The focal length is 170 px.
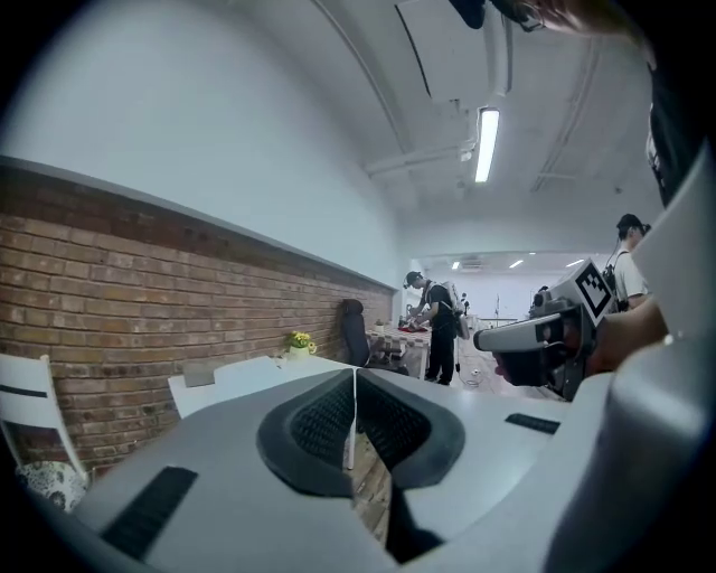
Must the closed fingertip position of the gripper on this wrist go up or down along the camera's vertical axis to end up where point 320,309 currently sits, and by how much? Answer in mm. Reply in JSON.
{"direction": "down", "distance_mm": 135}

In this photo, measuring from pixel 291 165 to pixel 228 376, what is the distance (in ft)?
3.799

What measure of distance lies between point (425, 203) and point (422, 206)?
0.139m

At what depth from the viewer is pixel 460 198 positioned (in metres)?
2.784

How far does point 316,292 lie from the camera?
130.4cm

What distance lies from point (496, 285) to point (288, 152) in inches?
243.31

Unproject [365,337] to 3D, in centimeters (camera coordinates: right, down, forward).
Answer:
(11.6, 53.4, 171.5)

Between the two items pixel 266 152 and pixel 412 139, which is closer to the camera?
pixel 266 152

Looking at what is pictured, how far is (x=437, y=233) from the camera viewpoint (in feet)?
10.111

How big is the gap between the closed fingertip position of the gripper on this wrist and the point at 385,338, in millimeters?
1926

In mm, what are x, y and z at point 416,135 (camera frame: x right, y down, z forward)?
(795, -1918, 1642)

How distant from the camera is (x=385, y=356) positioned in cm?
169.4

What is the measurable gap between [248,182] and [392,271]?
8.089 ft

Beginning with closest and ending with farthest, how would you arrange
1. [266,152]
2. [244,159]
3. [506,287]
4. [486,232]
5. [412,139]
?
[244,159], [266,152], [412,139], [486,232], [506,287]

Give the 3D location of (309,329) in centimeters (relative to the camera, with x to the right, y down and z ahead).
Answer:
(-33.8, 32.6, 122.6)

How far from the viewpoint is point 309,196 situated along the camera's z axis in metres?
1.034

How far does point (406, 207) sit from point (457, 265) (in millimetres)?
3059

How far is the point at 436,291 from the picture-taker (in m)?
2.351

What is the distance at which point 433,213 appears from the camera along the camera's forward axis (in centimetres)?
314.4

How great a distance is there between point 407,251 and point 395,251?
17.55 inches

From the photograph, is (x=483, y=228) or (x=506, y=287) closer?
(x=483, y=228)

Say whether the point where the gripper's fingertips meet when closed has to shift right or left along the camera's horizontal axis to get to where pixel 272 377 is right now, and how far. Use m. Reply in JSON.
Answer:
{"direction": "left", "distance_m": 0.291}

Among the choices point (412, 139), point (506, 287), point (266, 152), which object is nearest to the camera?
point (266, 152)

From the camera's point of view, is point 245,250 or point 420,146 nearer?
point 245,250

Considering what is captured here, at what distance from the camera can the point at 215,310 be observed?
64.9 cm

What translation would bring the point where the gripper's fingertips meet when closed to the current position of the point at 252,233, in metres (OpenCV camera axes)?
(-0.502, -0.312, 0.615)

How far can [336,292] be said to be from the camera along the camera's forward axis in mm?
1555
